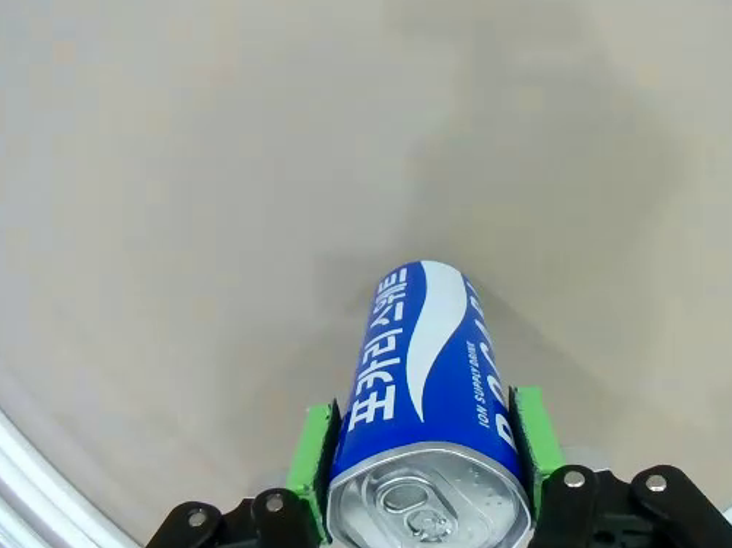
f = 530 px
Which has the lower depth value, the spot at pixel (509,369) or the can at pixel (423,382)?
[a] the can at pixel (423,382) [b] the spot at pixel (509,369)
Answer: [a] the can at pixel (423,382)
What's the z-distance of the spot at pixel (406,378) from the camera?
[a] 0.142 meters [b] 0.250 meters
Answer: [a] 0.142 meters
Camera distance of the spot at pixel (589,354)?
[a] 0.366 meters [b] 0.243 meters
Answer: [b] 0.243 meters
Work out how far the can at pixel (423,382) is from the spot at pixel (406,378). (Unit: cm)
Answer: 0.5 centimeters.
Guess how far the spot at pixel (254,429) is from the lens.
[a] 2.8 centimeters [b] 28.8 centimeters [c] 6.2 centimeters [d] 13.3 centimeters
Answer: [b] 28.8 centimeters
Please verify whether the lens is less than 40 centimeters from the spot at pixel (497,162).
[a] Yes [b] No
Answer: [a] Yes
